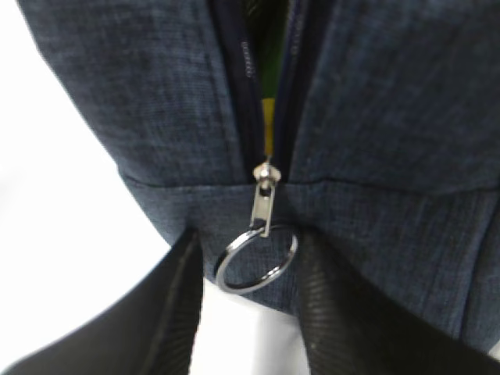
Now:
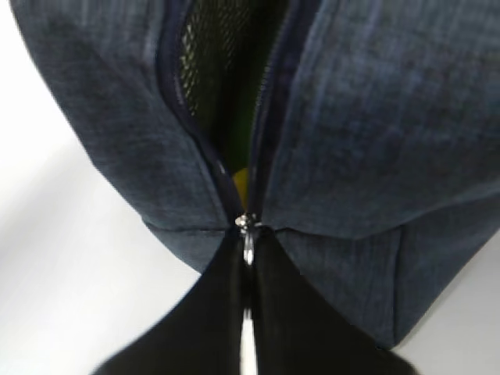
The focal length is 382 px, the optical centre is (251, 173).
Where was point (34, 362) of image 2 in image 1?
out of view
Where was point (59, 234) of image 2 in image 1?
[35, 212]
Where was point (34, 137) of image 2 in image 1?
[25, 106]
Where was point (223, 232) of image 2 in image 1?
[234, 188]
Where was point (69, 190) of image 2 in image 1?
[54, 164]
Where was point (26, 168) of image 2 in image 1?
[10, 138]
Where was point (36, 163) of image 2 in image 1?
[22, 134]
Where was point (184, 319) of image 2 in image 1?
on the gripper
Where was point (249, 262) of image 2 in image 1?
moved
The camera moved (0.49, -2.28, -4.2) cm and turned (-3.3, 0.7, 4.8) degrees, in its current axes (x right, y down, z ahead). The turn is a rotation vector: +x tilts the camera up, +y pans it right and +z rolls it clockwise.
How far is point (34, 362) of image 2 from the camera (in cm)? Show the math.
In image 1: out of view, so can't triangulate
Depth: about 23.1 cm
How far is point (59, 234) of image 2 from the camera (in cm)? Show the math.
In image 1: (35, 212)
Lens distortion: small
Without the rotation = (35, 212) rotated by (3.3, -0.7, -4.8) degrees = (33, 208)
Disparity in x = 33 - 59 = -26 px
Pixels from centre = 33 - 251 = -218 px
Depth = (focal length * move right - pixels from centre * move ahead) / disparity = (382 * 0.49 - (-218) * (-4.2)) / (-26) = (187.18 - 915.6) / (-26) = -728.42 / (-26) = 28.0 cm
